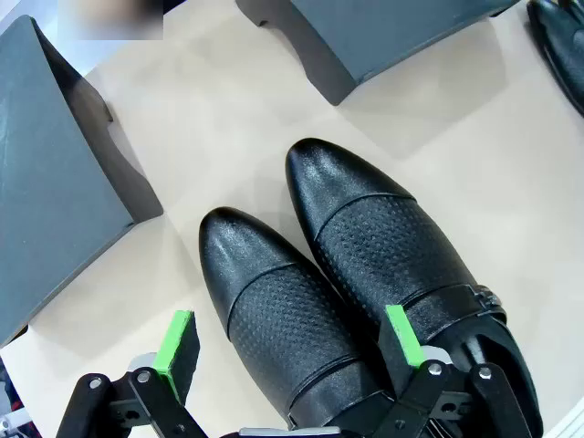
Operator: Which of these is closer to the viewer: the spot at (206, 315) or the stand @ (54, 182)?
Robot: stand @ (54, 182)
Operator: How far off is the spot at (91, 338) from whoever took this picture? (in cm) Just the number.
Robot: 26.2
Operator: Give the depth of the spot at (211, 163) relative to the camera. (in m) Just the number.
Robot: 0.271
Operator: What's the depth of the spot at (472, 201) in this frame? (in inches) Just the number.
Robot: 9.7
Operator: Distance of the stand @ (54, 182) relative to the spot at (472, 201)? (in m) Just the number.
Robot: 0.328
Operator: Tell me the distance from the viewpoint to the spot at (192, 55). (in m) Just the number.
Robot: 0.292
